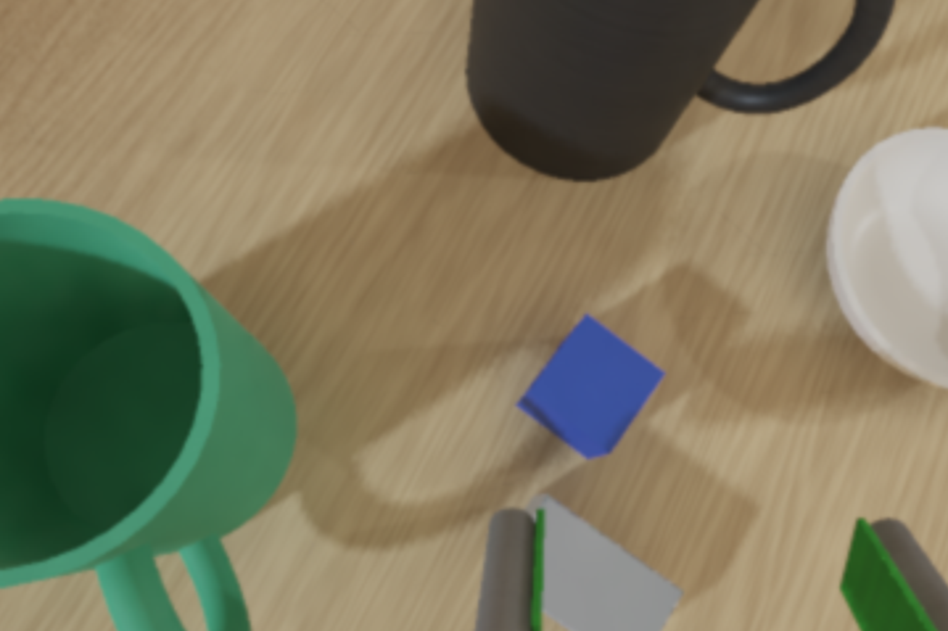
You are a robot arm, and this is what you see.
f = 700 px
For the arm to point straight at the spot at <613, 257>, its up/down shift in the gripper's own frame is 1.6 in up.
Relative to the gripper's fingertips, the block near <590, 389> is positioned 0.9 in to the left, 0.7 in up and 1.8 in forward.
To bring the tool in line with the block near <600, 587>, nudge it left.
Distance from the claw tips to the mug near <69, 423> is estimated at 6.9 in.
